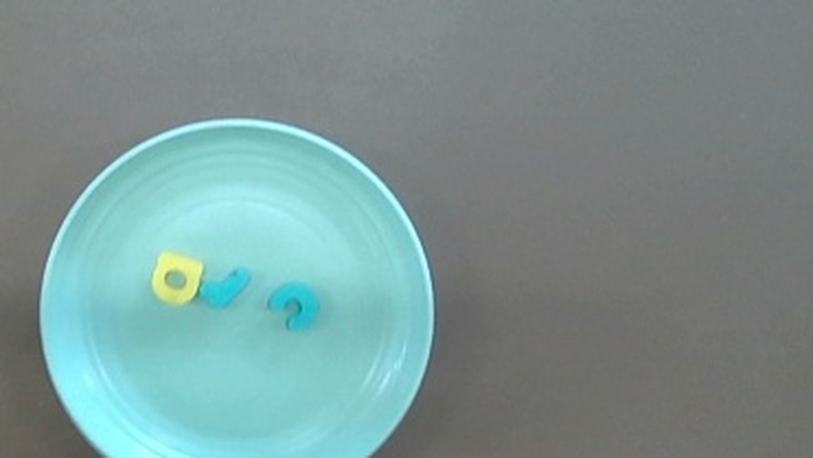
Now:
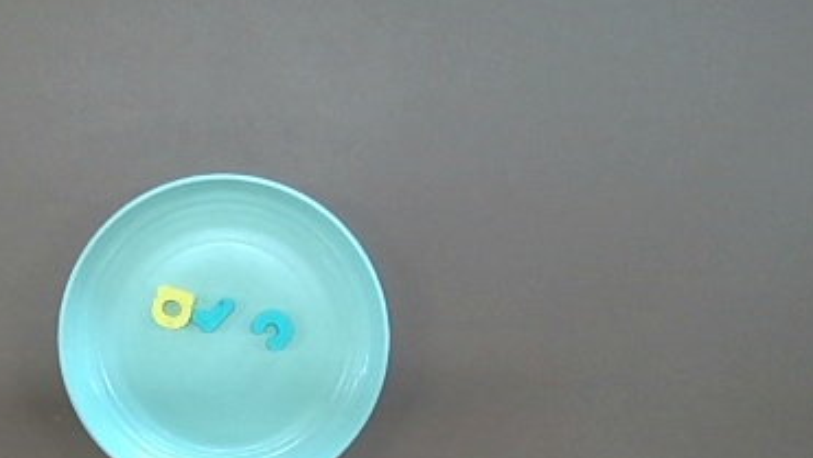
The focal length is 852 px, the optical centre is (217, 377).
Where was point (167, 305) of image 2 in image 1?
[170, 276]
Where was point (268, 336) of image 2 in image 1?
[289, 313]
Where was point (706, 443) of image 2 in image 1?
[791, 444]
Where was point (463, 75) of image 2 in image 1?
[533, 1]
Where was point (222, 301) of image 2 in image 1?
[235, 271]
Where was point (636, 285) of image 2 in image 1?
[724, 260]
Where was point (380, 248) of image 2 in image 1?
[423, 211]
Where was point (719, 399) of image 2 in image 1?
[811, 394]
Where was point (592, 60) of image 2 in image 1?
out of view
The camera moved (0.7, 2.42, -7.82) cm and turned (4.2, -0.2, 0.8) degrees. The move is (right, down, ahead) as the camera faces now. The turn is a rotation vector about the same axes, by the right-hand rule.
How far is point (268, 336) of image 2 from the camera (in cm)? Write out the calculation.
Match in image 1: (289, 313)
Lens distortion: small
Without the rotation = (289, 313) rotated by (-4.2, 0.2, -0.8) degrees = (291, 375)
Parallax in y = 375 - 336 = 39 px
Pixels from centre = 375 - 377 = -2 px
Depth = (focal length * move down - pixels from centre * move ahead) / parallax = (852 * 2.42 - (-2) * (-7.82)) / 39 = (2061.84 - 15.64) / 39 = 2046.2 / 39 = 52.5 cm
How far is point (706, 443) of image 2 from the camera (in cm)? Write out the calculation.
Match in image 1: (791, 444)
Lens distortion: small
Without the rotation = (791, 444) rotated by (-4.2, 0.2, -0.8) degrees = (801, 499)
Parallax in x = 801 - 706 = 95 px
Pixels from centre = 801 - 217 = 584 px
Depth = (focal length * move right - pixels from centre * move ahead) / parallax = (852 * 0.7 - 584 * (-7.82)) / 95 = (596.4 - (-4566.88)) / 95 = 5163.28 / 95 = 54.4 cm
